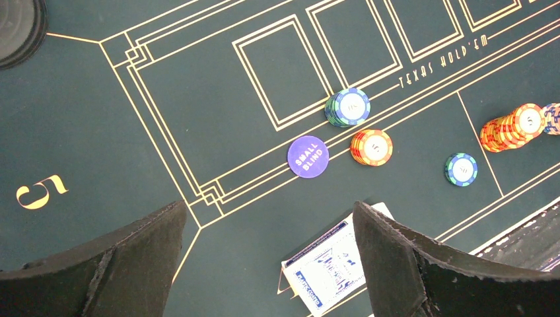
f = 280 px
<question>Quick check: width of the dark blue disc, in cm?</question>
<answer>4.8</answer>
<question>Please report the distance between the lens and the dark blue disc. Use cm.</question>
<answer>31.7</answer>
